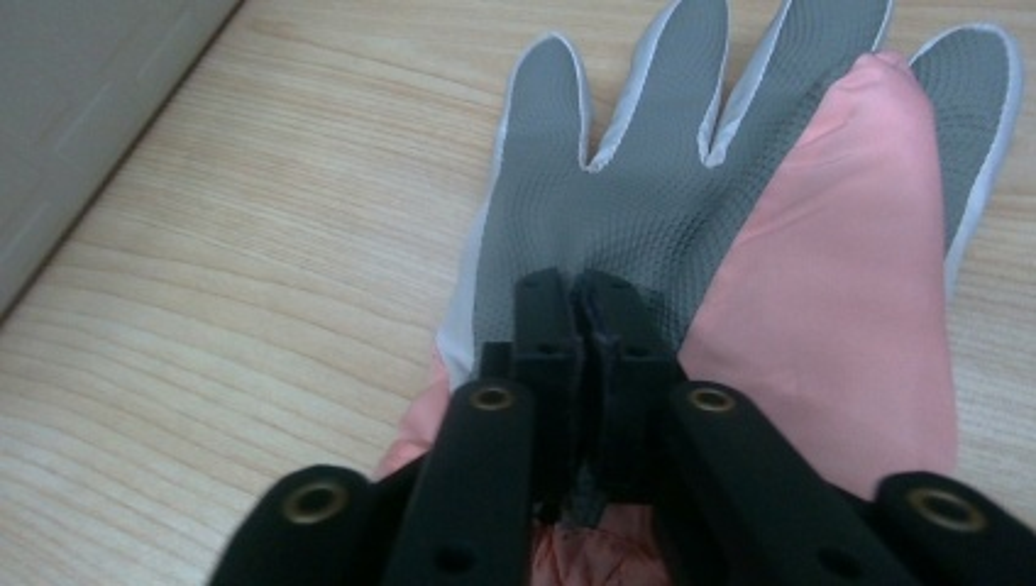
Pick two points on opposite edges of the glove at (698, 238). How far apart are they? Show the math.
Actual size ≈ 9.1 cm
Opposite edges: (474, 226), (962, 253)
Size in the image = √((962 - 474)² + (253 - 226)²) = 489 px
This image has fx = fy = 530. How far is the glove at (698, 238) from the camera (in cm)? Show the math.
Depth = focal length · actual size / size in the image = 530 · 9.1 / 489 = 9.9 cm
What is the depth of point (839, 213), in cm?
9.4
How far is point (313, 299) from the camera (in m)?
0.154
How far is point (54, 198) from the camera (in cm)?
17.1
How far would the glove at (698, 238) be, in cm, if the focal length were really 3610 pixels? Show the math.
Depth = focal length · actual size / size in the image = 3610 · 9.1 / 489 = 67.2 cm
